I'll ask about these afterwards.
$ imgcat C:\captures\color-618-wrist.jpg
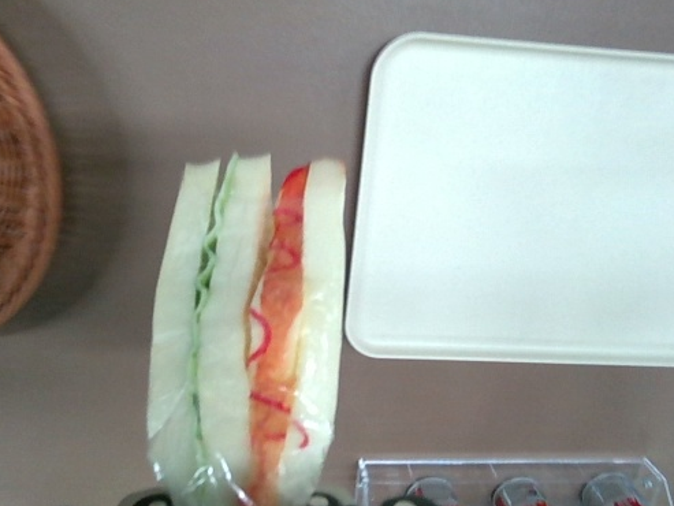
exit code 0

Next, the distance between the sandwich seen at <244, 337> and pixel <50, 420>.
about 0.447 m

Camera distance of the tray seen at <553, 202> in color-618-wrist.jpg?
about 0.448 m

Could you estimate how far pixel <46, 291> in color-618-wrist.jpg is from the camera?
about 0.430 m

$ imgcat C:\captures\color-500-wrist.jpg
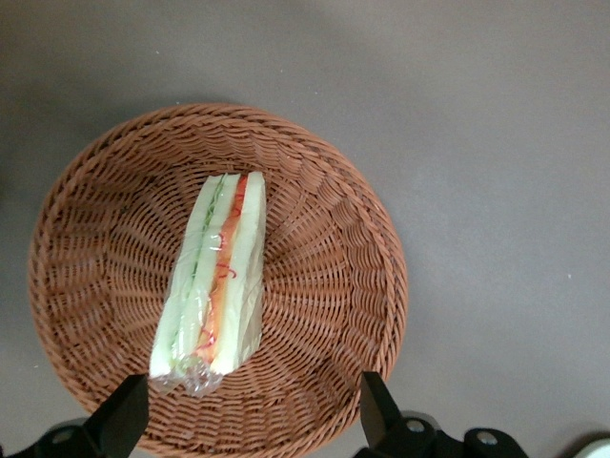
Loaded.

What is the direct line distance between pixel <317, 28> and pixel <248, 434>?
about 0.342 m

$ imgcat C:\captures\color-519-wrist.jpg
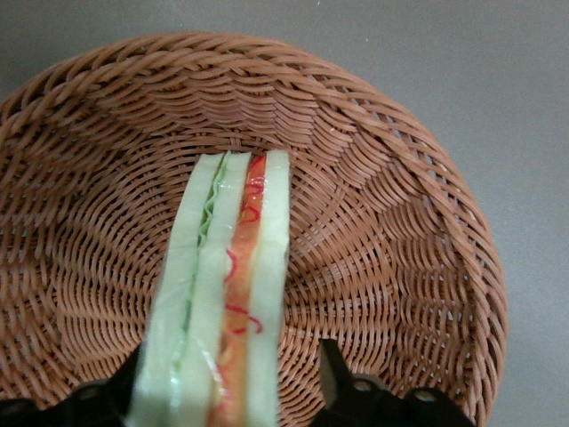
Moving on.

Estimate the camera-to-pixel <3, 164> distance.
about 0.163 m

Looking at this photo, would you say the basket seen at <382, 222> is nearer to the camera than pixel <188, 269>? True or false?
false

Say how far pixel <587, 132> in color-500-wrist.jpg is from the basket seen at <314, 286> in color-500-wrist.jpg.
about 0.258 m

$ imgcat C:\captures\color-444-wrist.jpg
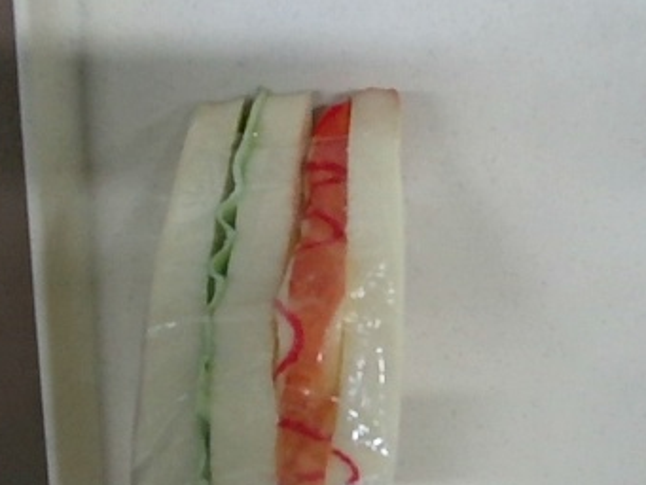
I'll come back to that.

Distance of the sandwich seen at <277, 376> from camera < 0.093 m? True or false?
false

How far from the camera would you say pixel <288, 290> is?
about 0.132 m

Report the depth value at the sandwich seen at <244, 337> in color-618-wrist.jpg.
about 0.121 m

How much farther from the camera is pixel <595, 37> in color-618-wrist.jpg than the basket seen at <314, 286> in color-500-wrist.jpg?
0.097 m

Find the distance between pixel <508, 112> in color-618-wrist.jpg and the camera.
about 0.421 m

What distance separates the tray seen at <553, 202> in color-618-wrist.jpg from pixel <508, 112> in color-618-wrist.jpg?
about 0.085 m

